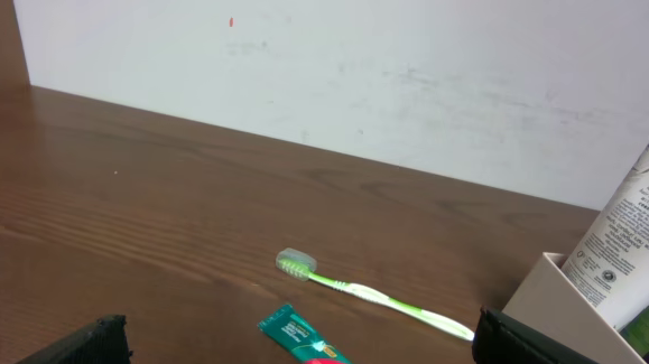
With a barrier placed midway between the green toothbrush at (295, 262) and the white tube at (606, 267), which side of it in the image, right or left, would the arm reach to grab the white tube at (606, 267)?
Right.

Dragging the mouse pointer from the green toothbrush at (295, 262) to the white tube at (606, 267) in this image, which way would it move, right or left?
Right.

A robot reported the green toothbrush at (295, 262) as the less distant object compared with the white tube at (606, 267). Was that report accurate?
No.

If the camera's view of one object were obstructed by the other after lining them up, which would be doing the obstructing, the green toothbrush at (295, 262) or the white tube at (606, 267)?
The white tube.

